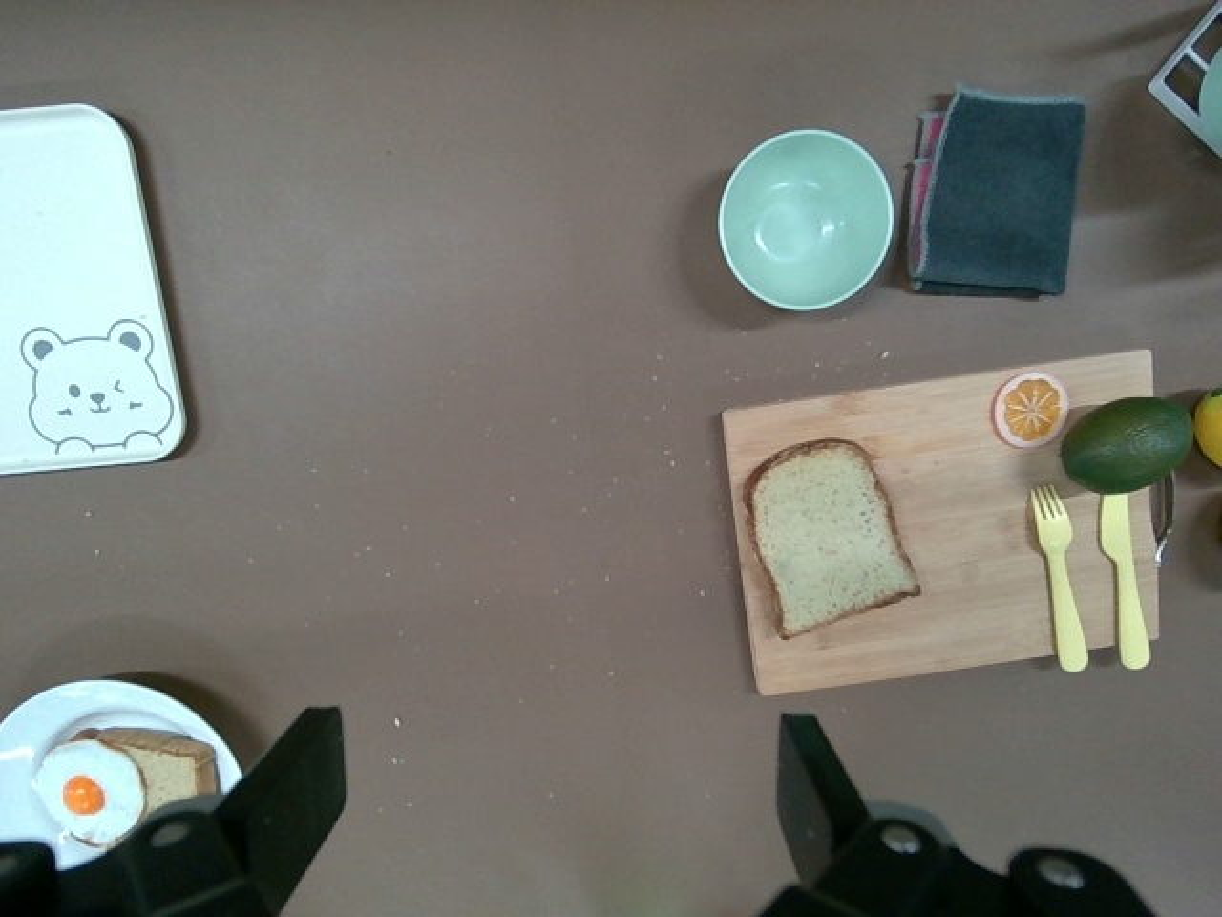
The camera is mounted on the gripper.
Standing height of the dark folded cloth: 0.023 m
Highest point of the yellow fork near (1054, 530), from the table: 0.023 m
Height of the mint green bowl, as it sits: 0.049 m
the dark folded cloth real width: 0.118 m
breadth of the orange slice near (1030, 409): 0.056 m
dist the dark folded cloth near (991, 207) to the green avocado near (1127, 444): 0.194 m
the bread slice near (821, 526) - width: 0.110 m
